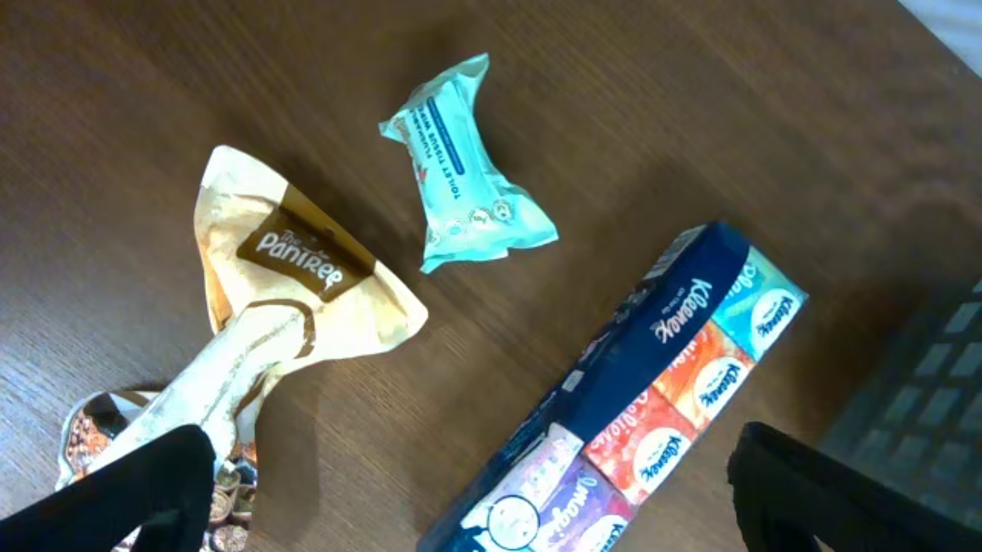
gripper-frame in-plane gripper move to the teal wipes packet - 1.4 cm to the left, then 0.4 cm up
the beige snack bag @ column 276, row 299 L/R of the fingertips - left
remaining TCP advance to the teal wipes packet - 21.0 cm
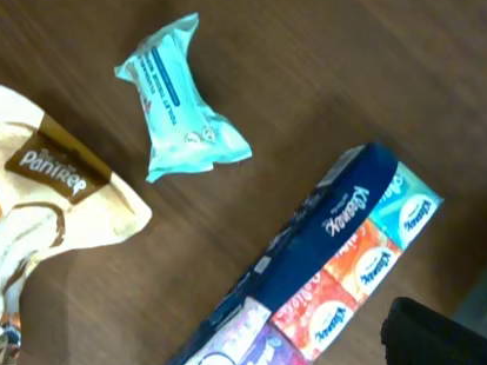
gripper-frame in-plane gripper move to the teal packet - 1.4 cm to the left, then 0.7 cm up
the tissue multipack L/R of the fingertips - right
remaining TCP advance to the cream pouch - 17.1 cm
